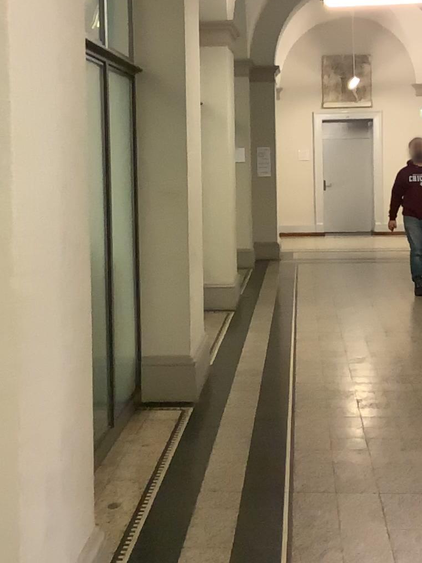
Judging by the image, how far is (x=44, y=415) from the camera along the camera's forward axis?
106 inches

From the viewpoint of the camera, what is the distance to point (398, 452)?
4732 mm

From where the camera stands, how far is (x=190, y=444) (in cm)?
496

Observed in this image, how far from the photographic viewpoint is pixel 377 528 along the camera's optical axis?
3828 millimetres

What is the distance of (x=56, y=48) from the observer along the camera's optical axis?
2762 millimetres

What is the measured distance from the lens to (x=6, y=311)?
2.35m

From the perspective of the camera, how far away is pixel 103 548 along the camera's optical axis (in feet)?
11.8

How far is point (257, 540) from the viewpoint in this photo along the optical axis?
375cm

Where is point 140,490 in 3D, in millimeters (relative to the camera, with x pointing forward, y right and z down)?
(4278, -325, 961)

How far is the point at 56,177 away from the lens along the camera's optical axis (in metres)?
2.78
